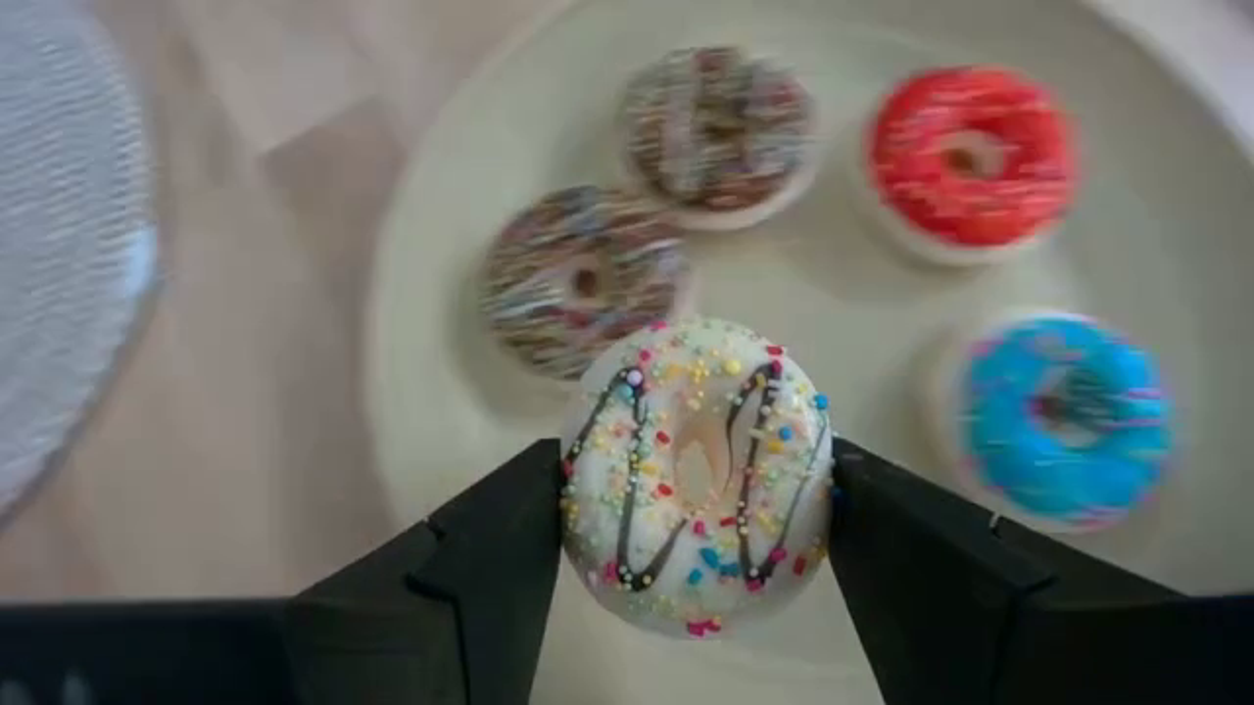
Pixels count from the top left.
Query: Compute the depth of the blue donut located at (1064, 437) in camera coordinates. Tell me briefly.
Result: Its depth is about 4.9 inches.
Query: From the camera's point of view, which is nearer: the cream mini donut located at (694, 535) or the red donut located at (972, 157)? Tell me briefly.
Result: The closer one is the cream mini donut.
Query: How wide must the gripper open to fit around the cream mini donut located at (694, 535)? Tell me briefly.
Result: I'd say 1.5 inches.
